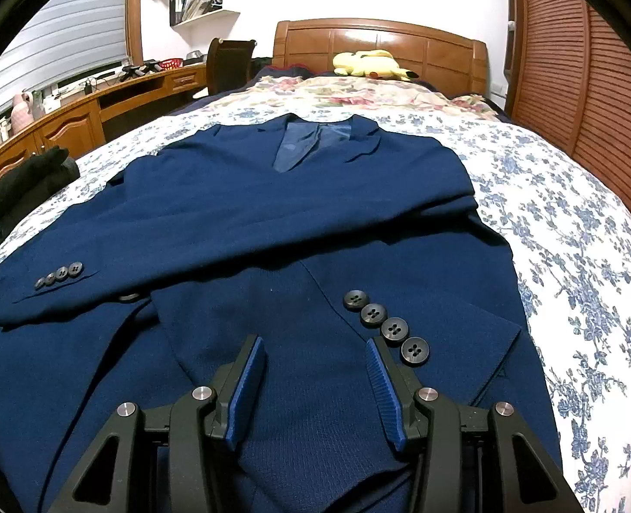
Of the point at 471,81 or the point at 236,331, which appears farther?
the point at 471,81

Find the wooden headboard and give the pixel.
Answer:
(382, 40)

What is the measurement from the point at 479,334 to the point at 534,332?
73 mm

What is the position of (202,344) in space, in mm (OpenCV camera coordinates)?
(-59, 45, 126)

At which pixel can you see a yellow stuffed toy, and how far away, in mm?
(371, 64), 1209 mm

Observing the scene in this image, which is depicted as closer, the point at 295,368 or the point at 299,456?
the point at 299,456

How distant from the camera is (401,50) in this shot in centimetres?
123.0

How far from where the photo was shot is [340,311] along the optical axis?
5.77 inches

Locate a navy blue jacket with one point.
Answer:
(248,205)

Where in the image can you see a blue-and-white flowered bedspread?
[577, 249]

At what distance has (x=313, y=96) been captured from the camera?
93.6 centimetres

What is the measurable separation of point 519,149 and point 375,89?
0.913 meters

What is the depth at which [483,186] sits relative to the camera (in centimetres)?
30.4

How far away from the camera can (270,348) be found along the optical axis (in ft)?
0.412

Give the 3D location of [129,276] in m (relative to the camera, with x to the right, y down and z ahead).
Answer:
(-0.131, 0.012, 0.156)

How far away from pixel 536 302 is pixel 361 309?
149mm

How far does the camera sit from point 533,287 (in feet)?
0.546

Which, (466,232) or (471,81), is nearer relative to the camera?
(466,232)

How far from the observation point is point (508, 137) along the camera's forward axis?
18.02 inches

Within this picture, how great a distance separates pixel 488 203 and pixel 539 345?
199 millimetres

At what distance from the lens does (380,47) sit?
1258 mm

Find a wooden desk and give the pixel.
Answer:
(79, 119)
